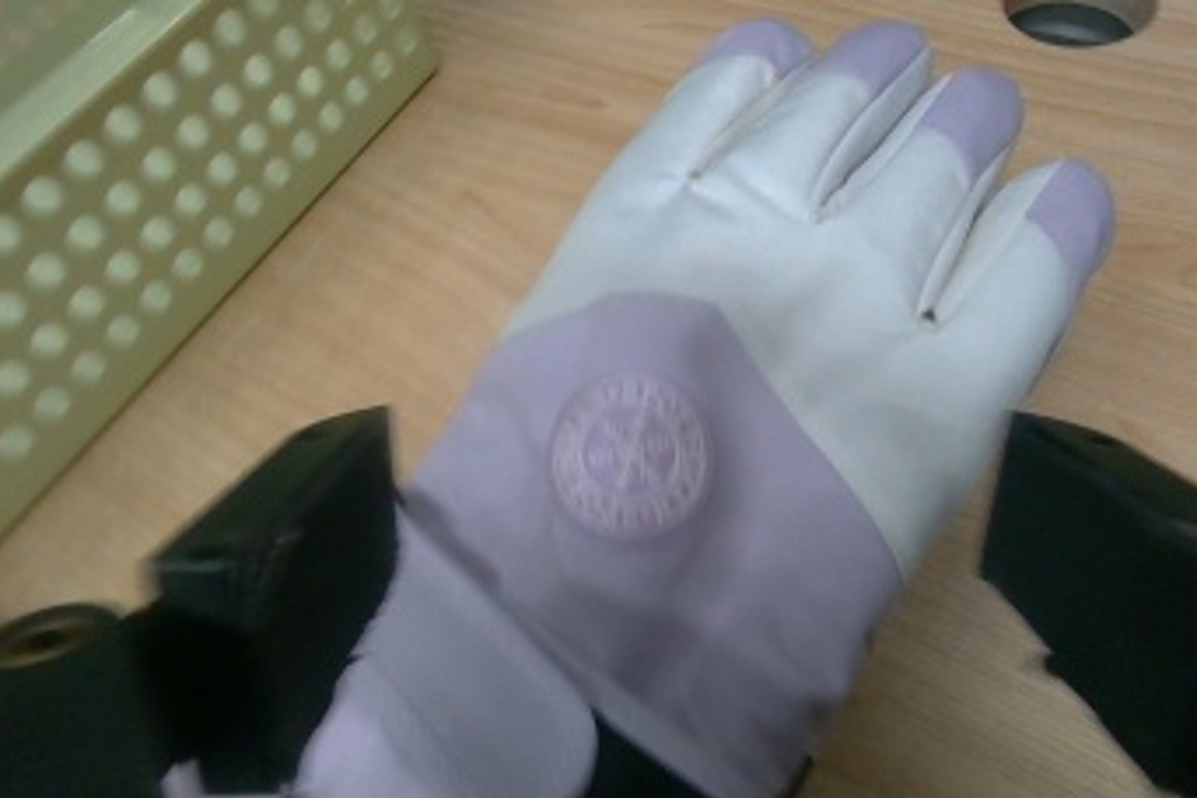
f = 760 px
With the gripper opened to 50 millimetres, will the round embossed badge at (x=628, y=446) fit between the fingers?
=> Yes.
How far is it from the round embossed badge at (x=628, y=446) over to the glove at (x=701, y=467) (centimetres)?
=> 1.4
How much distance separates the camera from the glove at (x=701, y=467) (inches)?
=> 5.2
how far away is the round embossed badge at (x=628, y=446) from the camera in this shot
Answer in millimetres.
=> 131
